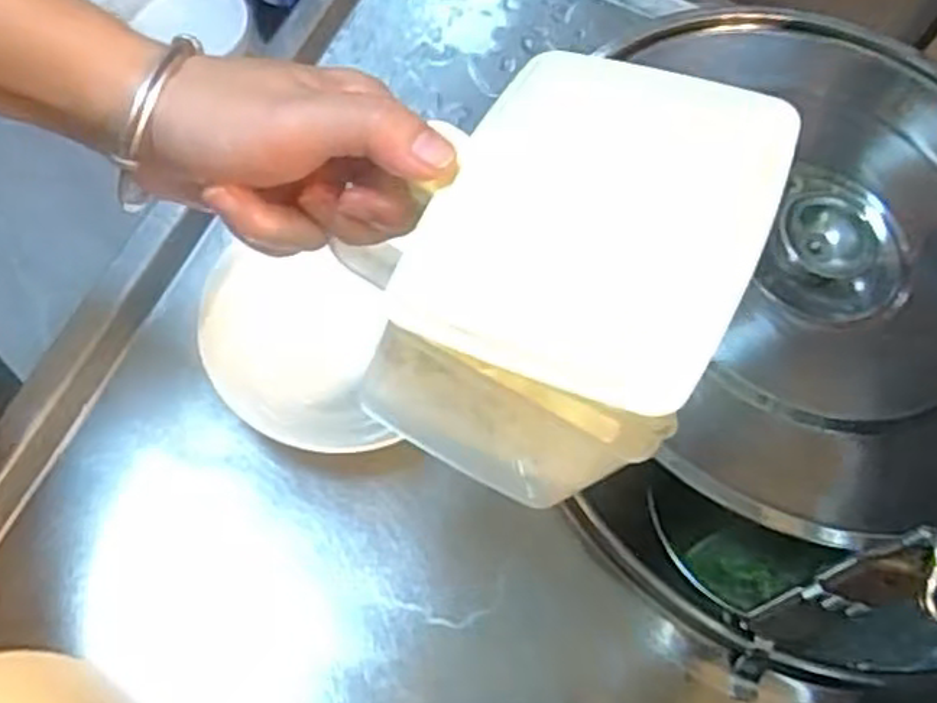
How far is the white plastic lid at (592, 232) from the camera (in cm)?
26.9
